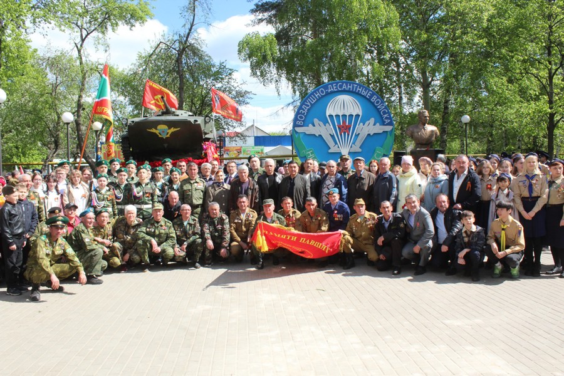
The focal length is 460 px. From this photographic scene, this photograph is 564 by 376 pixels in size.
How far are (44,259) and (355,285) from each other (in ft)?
13.8

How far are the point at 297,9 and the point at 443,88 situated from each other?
7.88 meters

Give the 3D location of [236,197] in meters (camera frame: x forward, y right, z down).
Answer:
(8.45, -0.83, 0.17)

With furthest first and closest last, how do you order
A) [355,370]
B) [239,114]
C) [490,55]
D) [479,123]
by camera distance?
[479,123], [490,55], [239,114], [355,370]

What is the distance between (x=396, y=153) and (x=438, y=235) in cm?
556

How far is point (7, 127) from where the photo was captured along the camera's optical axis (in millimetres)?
31328

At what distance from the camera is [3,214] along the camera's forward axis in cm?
621

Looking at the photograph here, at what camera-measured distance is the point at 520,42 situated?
64.2 ft

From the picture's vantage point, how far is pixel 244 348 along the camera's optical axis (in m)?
4.23

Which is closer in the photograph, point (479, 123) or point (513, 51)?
point (513, 51)

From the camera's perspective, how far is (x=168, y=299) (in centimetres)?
587

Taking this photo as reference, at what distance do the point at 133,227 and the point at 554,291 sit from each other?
6304 millimetres

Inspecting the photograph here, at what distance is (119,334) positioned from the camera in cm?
467

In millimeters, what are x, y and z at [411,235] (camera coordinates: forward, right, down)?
(7219, 2026, 741)

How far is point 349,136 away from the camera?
10.4 m

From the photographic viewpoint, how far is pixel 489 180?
24.4 ft

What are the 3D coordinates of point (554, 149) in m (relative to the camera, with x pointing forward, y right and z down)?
(32.75, 19.39, -2.74)

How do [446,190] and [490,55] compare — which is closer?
[446,190]

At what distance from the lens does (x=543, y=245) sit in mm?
7168

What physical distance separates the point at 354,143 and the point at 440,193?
3341mm

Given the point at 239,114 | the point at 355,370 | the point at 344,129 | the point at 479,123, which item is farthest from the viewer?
the point at 479,123

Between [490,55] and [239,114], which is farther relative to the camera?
[490,55]

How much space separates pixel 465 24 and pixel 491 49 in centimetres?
159
